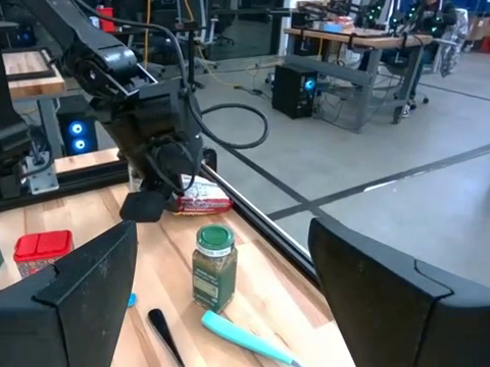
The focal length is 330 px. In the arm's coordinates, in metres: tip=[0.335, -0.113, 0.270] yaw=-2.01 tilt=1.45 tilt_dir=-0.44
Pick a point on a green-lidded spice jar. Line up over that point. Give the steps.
Green-lidded spice jar: pixel (215, 253)
Spot straight below the gripper: below the image
Gap right in the image ≈ 0.000 m
Gap up in the image ≈ 0.204 m
Image right, in the arm's axes = (cos(yaw), sin(yaw)) = (cos(-2.01), sin(-2.01)) = (-0.425, -0.905)
Image up, in the arm's axes = (-sin(yaw), cos(yaw)) = (0.905, -0.425)
Move = gap right · image right + gap up · image up = 0.000 · (-0.425, -0.905) + 0.204 · (0.905, -0.425) = (0.185, -0.087) m
Goal = tip + move = (0.335, -0.113) + (0.185, -0.087) = (0.520, -0.200) m
Distance to move = √(0.185² + (-0.087)²) = 0.204 m
Lined up before moving (within 0.02 m)? 0.204 ≥ 0.02, so no
